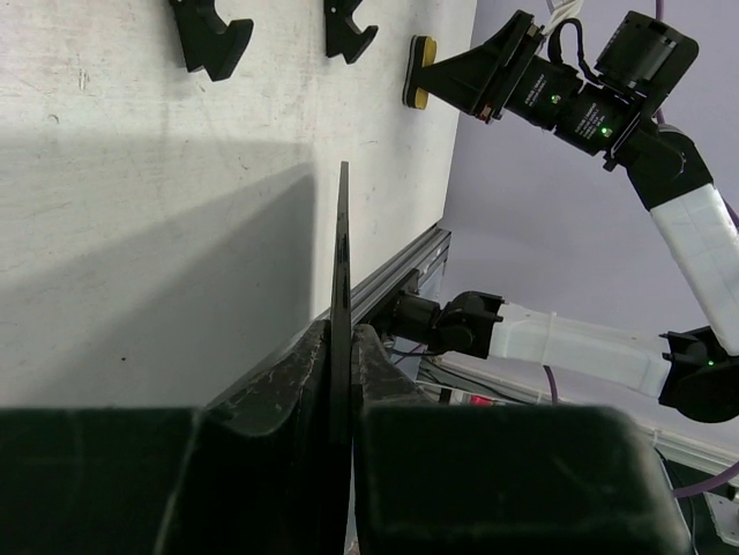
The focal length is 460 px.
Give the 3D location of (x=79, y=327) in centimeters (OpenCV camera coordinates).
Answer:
(-12.9, 2.1, 20.5)

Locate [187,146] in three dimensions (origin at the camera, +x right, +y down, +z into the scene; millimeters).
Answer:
(-91, -71, 238)

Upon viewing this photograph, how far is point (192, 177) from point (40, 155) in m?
0.080

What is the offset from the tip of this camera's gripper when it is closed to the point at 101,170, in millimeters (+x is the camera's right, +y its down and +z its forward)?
(-108, -65, 46)

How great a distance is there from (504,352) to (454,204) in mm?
368

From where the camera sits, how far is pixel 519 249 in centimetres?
83.5

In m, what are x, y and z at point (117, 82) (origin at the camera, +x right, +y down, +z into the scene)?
(-0.105, -0.085, 0.193)

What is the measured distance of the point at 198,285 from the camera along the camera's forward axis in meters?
0.271

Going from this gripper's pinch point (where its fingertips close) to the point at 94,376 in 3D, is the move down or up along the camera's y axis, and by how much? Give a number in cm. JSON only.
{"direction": "down", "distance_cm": 2.9}

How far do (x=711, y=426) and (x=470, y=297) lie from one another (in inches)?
21.15

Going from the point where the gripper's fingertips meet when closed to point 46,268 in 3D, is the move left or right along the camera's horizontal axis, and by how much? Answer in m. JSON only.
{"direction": "left", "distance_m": 0.124}

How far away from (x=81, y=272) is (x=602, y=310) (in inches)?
32.31

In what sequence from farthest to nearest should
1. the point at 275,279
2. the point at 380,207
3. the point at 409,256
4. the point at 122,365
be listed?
the point at 409,256 → the point at 380,207 → the point at 275,279 → the point at 122,365

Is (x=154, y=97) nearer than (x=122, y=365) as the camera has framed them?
Yes

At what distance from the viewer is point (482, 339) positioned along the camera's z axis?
574 millimetres

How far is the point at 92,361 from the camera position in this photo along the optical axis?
0.708 feet

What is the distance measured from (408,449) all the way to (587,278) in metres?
0.861

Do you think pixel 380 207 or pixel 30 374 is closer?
pixel 30 374

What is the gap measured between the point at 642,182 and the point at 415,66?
256 mm

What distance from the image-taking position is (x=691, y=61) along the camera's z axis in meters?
0.385

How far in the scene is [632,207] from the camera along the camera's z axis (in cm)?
72.8

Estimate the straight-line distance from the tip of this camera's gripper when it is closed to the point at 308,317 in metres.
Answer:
0.274

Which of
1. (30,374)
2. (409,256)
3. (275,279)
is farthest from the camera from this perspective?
(409,256)

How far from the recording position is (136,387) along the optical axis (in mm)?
246

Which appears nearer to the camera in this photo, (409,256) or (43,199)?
(43,199)

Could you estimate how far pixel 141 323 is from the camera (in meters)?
0.238

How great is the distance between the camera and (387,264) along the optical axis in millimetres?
594
